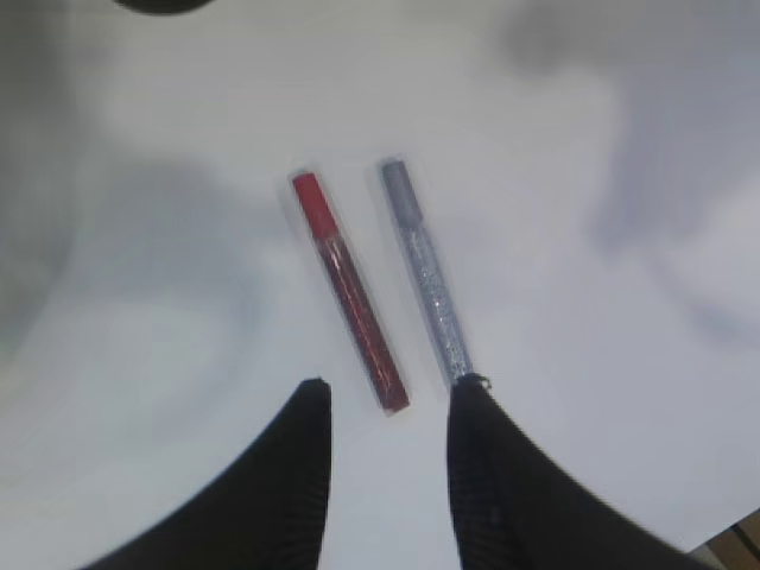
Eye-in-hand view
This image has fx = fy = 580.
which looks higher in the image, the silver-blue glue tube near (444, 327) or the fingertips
The silver-blue glue tube near (444, 327)

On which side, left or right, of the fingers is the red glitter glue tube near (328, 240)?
left

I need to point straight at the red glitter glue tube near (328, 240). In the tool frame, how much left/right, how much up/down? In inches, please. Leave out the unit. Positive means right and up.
[-1.2, -0.8]

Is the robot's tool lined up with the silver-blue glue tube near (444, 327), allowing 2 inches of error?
No

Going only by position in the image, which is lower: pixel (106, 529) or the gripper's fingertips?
Pixel (106, 529)

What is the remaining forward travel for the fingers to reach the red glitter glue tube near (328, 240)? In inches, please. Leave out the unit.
7.1

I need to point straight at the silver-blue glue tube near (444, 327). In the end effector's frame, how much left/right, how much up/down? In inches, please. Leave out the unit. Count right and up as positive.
[1.2, -2.7]

